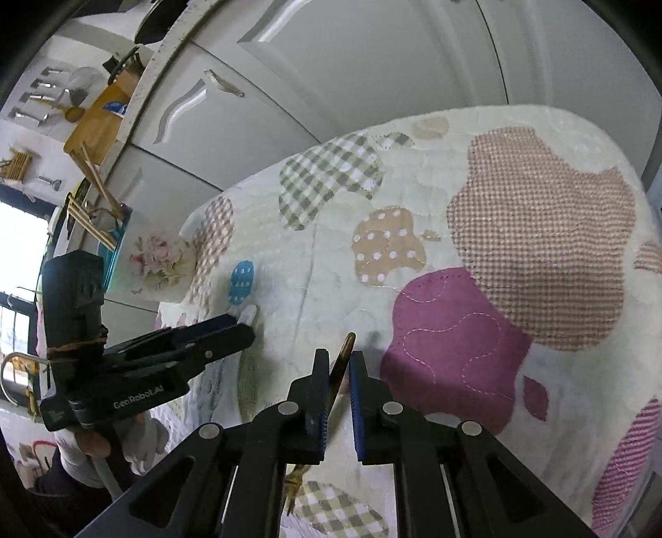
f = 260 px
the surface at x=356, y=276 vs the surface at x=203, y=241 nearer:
surface at x=356, y=276
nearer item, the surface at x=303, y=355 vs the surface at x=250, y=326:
surface at x=303, y=355
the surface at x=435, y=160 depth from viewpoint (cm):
13.5
